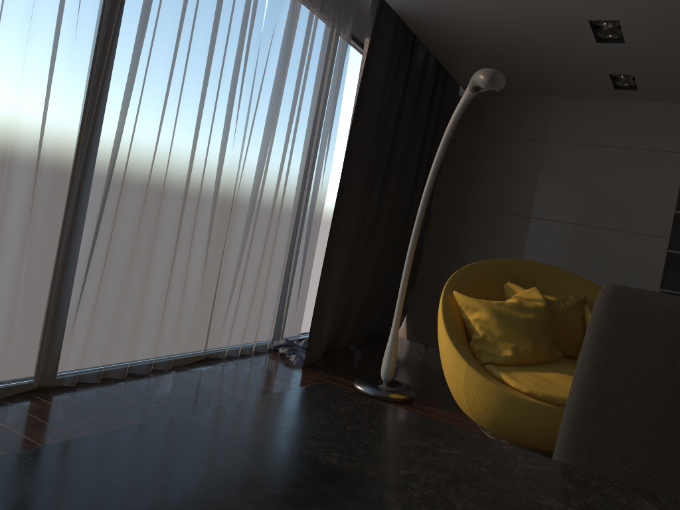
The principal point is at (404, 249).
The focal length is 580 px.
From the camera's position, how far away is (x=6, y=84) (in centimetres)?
222

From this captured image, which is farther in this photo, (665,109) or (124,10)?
(665,109)

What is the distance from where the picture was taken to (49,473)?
0.41 meters

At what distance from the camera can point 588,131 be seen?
5.07 m

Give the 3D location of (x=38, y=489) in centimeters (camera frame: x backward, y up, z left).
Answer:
(-39, -16, 24)

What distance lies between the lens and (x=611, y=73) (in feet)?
14.4

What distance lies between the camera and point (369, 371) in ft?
13.8

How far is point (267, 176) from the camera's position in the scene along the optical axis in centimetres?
388

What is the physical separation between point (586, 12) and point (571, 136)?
1780 millimetres

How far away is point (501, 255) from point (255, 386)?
9.14 feet

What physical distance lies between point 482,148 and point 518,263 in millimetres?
2050

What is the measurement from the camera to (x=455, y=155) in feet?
19.0

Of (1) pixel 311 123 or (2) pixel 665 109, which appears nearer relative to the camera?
(1) pixel 311 123

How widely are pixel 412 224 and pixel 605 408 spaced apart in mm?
4434

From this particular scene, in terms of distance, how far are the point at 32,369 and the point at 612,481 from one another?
2.66m

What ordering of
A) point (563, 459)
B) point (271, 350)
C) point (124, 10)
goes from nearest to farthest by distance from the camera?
point (563, 459) → point (124, 10) → point (271, 350)

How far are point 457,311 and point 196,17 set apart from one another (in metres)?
2.12

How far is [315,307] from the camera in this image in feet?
13.0

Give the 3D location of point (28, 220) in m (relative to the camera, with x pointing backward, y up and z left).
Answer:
(-2.35, 0.12, 1.51)

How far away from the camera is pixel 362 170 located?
4.21 m

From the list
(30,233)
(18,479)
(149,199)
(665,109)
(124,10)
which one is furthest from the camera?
(665,109)

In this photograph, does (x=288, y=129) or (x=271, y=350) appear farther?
(x=271, y=350)

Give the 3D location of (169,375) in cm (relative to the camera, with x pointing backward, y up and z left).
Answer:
(-322, -70, 130)
